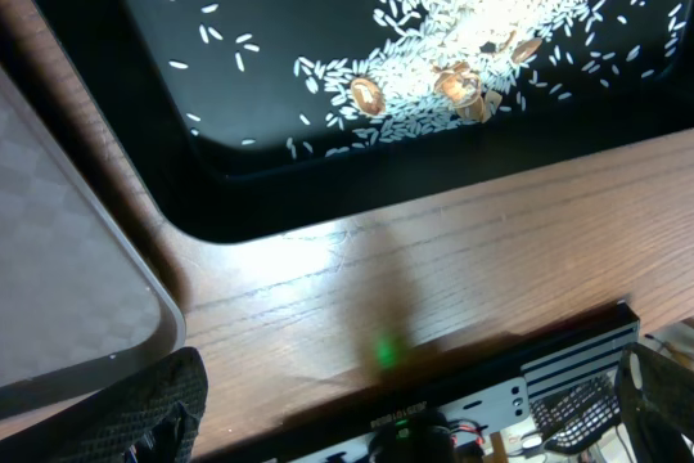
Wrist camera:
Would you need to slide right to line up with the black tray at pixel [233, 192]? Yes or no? no
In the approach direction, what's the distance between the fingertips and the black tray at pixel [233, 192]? Around 11.5 centimetres to go.
